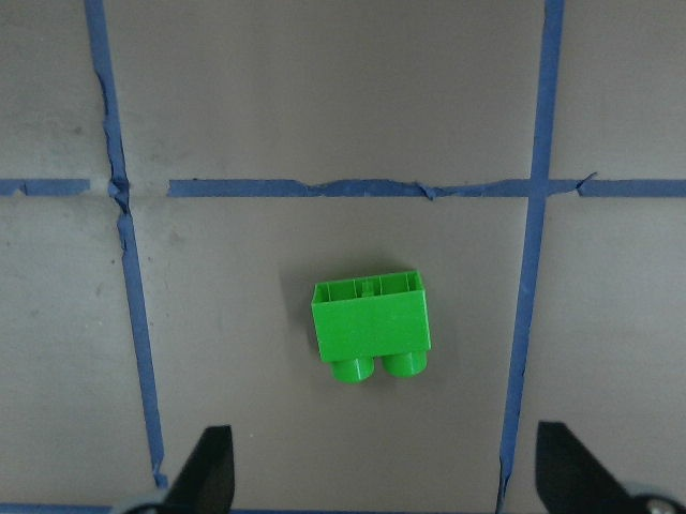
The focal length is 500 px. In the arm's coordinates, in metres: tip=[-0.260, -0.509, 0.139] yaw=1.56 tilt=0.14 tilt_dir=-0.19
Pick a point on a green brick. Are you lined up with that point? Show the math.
Green brick: at (370, 331)
Going straight down, the gripper lands at: (372, 310)
Offset right in the picture ≈ -0.001 m
Offset up in the picture ≈ -0.012 m
Picture right, in the arm's axes = (cos(yaw), sin(yaw)) = (cos(1.56), sin(1.56)) = (0.011, 1.000)
Picture up, in the arm's axes = (-sin(yaw), cos(yaw)) = (-1.000, 0.011)
Move = offset right * picture right + offset up * picture up = -0.001 * (0.011, 1.000) + (-0.012) * (-1.000, 0.011) = (0.012, -0.001) m
Goal = tip + move = (-0.260, -0.509) + (0.012, -0.001) = (-0.248, -0.510) m
Length of the move = sqrt(0.012^2 + (-0.001)^2) = 0.012 m
Lined up (within 0.02 m)? 0.012 < 0.02, so yes
